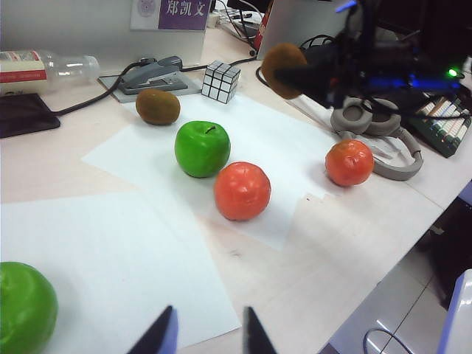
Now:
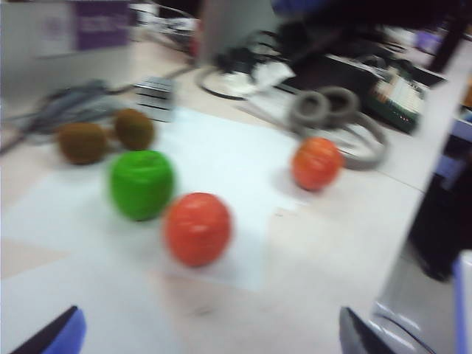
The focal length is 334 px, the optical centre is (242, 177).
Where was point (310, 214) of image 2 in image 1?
[335, 204]
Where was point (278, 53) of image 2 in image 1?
hidden
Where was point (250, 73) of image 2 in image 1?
hidden
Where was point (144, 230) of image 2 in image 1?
[197, 185]
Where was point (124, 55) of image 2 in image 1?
[198, 39]
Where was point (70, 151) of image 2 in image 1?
[145, 111]
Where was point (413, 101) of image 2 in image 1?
[456, 127]
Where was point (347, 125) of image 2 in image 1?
[386, 136]
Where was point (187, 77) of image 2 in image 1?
[248, 66]
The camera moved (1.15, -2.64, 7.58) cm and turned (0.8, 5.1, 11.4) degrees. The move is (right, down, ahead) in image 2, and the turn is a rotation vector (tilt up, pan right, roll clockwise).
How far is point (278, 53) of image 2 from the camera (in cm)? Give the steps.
In image 1: hidden, so can't triangulate
Estimated depth ≈ 101.1 cm
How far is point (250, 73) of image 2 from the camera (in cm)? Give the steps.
In image 1: hidden, so can't triangulate
Estimated depth ≈ 82.9 cm
